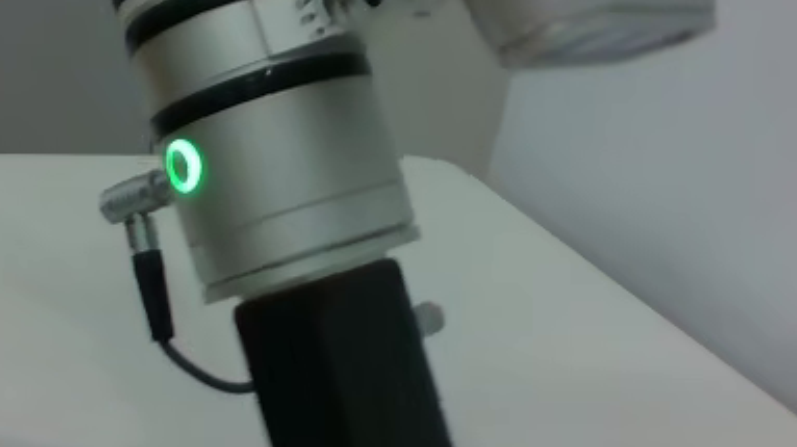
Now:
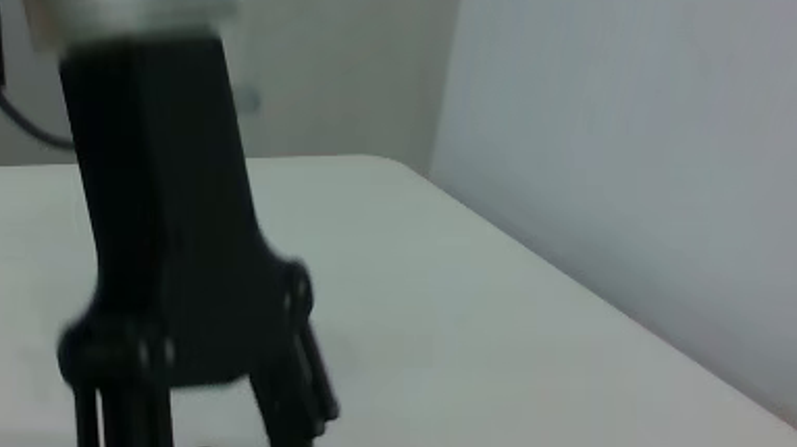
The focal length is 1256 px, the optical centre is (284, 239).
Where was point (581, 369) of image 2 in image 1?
[640, 390]
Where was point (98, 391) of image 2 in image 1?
moved
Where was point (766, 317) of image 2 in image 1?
out of view
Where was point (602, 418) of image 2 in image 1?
[660, 444]
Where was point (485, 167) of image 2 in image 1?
[546, 174]
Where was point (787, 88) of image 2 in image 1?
out of view
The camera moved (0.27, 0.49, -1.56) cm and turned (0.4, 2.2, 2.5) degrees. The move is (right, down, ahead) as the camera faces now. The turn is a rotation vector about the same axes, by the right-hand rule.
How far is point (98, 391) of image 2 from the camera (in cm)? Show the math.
Same point in image 1: it moved, so can't triangulate
Estimated depth ≈ 34.6 cm
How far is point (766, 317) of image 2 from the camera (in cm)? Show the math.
Same point in image 1: out of view, so can't triangulate
Estimated depth ≈ 66.1 cm
